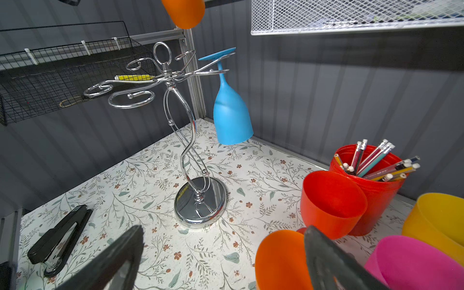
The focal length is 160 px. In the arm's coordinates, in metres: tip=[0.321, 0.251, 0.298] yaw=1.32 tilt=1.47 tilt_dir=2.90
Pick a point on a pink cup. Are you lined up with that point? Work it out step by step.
Pink cup: at (414, 261)
Spot straight below the gripper: below the image
Error right in the image ≈ 0.213 m
Error up in the image ≈ 0.036 m
Image right, in the arm's axes = (cos(yaw), sin(yaw)) = (cos(1.32), sin(1.32)) = (0.248, 0.969)
Image up, in the arm's axes = (-sin(yaw), cos(yaw)) = (-0.969, 0.248)
Move = error right × image right + error up × image up = 0.213 × (0.248, 0.969) + 0.036 × (-0.969, 0.248) = (0.018, 0.215) m
Goal = tip + move = (0.321, 0.251) + (0.018, 0.215) = (0.339, 0.466) m
Distance to move = √(0.018² + 0.215²) = 0.216 m
Lined up (within 0.02 m)? 0.216 ≥ 0.02, so no
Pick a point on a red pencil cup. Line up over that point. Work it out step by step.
Red pencil cup: at (376, 191)
Spot straight below the gripper: below the image
Error right in the image ≈ 0.246 m
Error up in the image ≈ 0.132 m
Image right, in the arm's axes = (cos(yaw), sin(yaw)) = (cos(1.32), sin(1.32)) = (0.248, 0.969)
Image up, in the arm's axes = (-sin(yaw), cos(yaw)) = (-0.969, 0.248)
Move = error right × image right + error up × image up = 0.246 × (0.248, 0.969) + 0.132 × (-0.969, 0.248) = (-0.067, 0.271) m
Goal = tip + move = (0.321, 0.251) + (-0.067, 0.271) = (0.254, 0.522) m
Distance to move = √((-0.067)² + 0.271²) = 0.279 m
Already lined up (within 0.02 m)? 0.279 ≥ 0.02, so no
